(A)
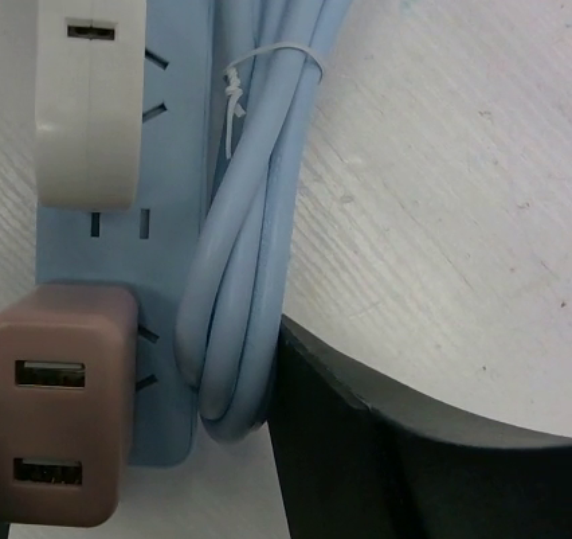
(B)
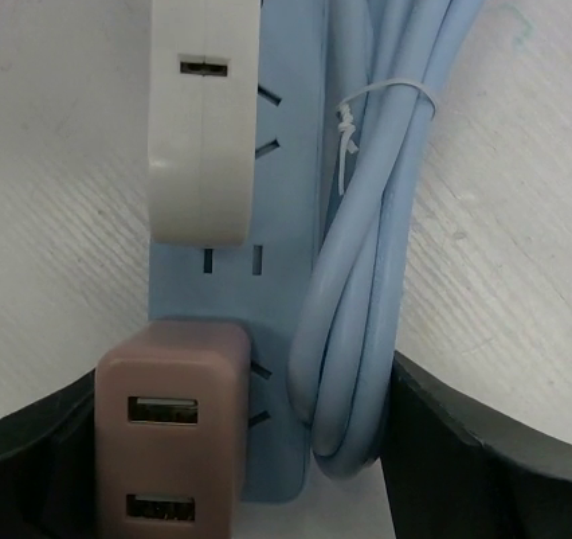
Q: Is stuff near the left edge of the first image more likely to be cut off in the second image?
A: no
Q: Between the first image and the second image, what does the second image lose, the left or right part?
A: right
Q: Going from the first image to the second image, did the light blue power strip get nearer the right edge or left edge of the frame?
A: right edge
